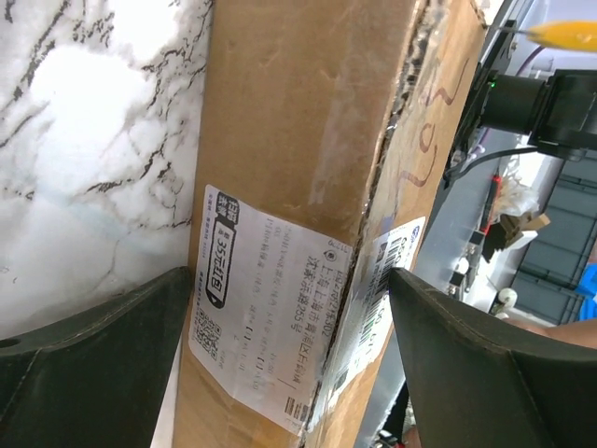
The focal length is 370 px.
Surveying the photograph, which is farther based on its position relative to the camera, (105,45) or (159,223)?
(159,223)

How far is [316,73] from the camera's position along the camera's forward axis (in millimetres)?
100

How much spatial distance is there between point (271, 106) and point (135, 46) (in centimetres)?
4.3

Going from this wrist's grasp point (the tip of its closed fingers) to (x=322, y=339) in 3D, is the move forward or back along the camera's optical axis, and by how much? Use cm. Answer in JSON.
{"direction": "back", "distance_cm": 3.2}

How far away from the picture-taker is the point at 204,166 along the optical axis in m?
0.131

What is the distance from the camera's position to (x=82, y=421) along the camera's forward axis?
0.258ft

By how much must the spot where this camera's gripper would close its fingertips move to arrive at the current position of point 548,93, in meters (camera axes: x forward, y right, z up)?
(0.241, 0.273, 0.164)

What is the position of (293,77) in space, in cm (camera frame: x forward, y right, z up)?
(10.4, -0.2, 4.3)

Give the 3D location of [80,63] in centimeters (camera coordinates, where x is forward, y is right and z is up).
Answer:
(9.5, -5.8, 4.3)

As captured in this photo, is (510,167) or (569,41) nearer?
(569,41)

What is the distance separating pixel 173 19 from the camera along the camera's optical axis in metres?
0.111

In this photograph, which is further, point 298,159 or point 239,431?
point 239,431

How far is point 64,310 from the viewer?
116mm

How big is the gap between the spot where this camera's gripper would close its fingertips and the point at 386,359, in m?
0.490

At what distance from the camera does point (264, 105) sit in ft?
0.364

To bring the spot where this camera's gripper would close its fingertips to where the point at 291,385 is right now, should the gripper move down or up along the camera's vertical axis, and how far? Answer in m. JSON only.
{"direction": "down", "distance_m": 0.036}

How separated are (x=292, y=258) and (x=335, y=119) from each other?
0.044 m

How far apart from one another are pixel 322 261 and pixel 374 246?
0.062 feet

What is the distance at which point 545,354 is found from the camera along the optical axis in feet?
0.201

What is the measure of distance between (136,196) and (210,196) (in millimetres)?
24

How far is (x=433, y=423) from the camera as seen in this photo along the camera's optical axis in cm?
9.8

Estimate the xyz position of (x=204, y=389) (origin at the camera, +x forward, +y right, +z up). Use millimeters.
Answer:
(157, -42, -70)

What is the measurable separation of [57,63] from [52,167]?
0.027 meters

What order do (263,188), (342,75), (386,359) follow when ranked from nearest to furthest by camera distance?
(342,75)
(263,188)
(386,359)

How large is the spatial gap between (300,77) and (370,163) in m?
0.032

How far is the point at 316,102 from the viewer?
0.333ft

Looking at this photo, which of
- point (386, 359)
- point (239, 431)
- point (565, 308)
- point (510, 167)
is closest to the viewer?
point (239, 431)
